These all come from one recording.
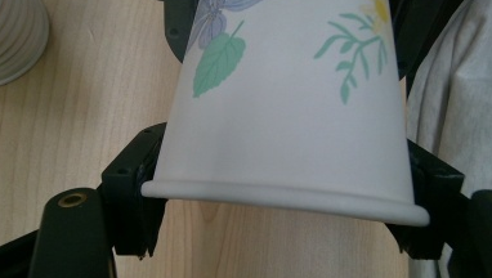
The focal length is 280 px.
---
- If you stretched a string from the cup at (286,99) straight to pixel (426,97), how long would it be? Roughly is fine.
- Straight line: 18 centimeters.
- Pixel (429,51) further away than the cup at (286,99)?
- Yep.
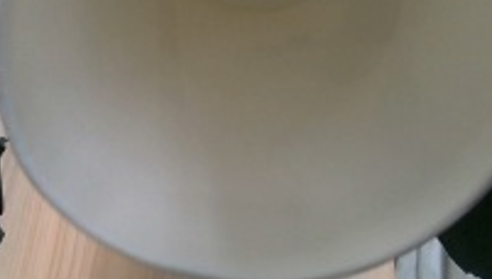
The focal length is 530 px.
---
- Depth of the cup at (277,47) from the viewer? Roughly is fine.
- I'd estimate 12 centimeters.
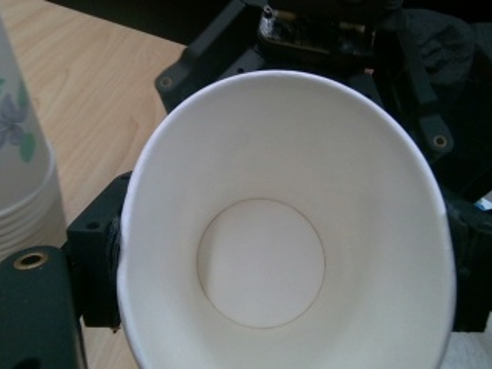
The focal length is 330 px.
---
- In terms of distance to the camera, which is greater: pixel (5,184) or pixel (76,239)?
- Farther: pixel (5,184)
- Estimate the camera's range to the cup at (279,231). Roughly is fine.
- 13 centimeters.
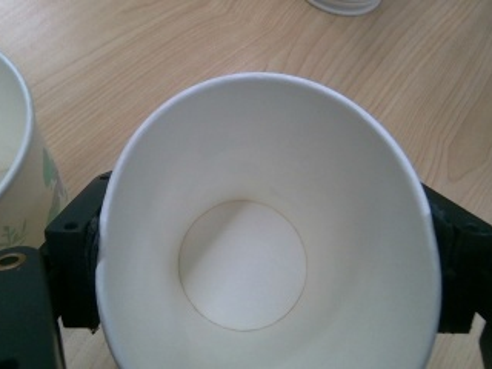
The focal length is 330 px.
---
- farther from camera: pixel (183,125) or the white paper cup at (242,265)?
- I'd go with the white paper cup at (242,265).
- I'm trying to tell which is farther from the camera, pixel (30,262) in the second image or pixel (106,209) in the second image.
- Pixel (30,262) in the second image, by depth.
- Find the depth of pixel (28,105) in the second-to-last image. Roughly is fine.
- 14 centimeters.
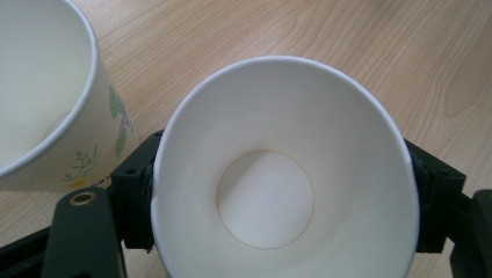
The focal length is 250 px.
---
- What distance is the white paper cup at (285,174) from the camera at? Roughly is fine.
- Roughly 14 centimeters from the viewpoint.
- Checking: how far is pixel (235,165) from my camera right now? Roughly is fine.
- 14 centimeters or so.
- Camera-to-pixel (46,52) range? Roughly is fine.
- Around 11 centimeters.
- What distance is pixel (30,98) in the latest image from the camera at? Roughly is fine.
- 13 centimeters from the camera.
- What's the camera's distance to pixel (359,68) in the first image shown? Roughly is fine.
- Roughly 6 centimeters.
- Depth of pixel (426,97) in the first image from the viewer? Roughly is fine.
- Somewhere near 19 centimeters.
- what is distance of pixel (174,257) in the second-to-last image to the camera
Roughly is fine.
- It's 12 centimeters away.
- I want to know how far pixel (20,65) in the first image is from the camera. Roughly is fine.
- It's about 15 centimeters away.
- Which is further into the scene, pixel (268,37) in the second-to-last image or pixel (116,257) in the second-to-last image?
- Probably pixel (268,37) in the second-to-last image.
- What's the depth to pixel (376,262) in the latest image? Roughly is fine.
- I'd estimate 7 centimeters.
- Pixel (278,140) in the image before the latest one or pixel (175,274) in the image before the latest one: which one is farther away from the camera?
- Pixel (175,274) in the image before the latest one, I'd say.
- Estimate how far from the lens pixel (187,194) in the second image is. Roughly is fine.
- Estimated at 9 centimeters.
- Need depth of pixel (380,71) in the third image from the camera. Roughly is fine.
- Close to 14 centimeters.
